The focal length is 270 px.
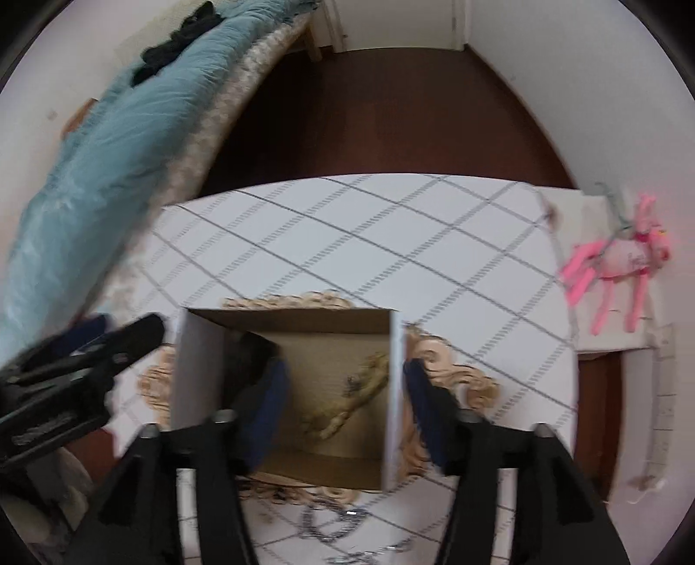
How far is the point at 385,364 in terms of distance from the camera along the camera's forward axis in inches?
8.52

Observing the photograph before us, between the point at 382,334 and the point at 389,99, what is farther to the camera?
the point at 389,99

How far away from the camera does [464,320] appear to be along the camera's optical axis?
228mm

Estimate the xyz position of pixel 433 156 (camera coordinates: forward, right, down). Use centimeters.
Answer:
(86.1, 32.7, -51.6)

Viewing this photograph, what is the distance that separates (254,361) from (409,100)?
130.8 cm

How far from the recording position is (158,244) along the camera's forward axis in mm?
332

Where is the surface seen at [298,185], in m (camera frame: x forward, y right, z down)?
(0.312, -0.059, -0.137)

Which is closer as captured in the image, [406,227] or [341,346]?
[341,346]

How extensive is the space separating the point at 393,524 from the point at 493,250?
286 mm

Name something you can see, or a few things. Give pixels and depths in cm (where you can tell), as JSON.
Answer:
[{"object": "beige bead bracelet", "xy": [352, 402]}, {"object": "open cardboard box", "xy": [200, 365], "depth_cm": 21.5}, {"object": "pink plush toy", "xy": [617, 261]}]

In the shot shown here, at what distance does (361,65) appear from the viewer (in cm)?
119.6

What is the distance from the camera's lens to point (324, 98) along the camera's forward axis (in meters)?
1.098

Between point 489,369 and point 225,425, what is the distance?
0.217 meters

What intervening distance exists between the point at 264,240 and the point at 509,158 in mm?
1032

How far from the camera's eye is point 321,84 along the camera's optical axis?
1.162 m

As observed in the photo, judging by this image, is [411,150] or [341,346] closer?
[341,346]

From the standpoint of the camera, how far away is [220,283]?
0.935ft

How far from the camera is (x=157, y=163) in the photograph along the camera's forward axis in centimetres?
33.6
